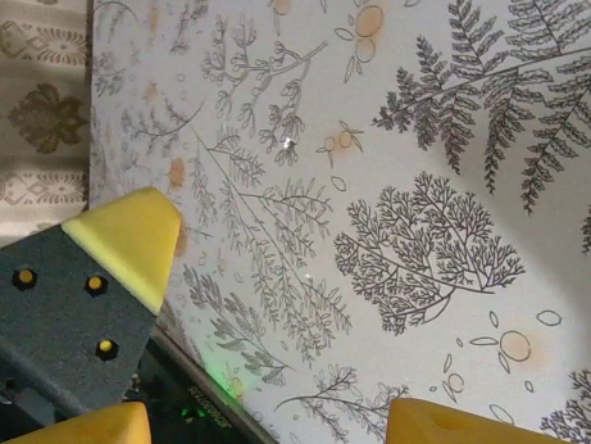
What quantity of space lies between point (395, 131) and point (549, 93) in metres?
0.053

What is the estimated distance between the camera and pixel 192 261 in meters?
0.303

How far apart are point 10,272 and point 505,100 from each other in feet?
0.468

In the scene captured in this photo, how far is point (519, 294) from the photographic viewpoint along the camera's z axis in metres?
0.148

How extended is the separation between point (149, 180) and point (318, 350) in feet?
0.627

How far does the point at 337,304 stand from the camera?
0.678ft

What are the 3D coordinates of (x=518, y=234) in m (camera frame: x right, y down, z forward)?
(0.064, 0.004, 0.147)

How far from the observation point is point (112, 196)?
1.335ft

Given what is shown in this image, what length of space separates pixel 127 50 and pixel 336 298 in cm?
26.3

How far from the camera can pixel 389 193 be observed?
0.183m

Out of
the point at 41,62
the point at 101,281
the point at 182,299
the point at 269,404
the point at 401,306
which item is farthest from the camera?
the point at 41,62

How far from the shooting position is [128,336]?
131 mm

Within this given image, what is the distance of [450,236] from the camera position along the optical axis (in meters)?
0.165

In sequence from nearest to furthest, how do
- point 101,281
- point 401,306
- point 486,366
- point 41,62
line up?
1. point 101,281
2. point 486,366
3. point 401,306
4. point 41,62

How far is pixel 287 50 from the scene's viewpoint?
223mm

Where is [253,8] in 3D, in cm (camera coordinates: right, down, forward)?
(-2.0, -10.2, 24.1)

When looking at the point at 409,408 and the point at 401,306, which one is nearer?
the point at 409,408

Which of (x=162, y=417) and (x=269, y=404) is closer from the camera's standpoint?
(x=269, y=404)

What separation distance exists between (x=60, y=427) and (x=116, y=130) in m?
0.350

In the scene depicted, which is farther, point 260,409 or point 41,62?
point 41,62

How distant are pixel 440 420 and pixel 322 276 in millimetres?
134

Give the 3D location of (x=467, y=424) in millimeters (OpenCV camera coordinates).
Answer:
(27, 32, 79)

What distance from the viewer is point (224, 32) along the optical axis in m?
0.261
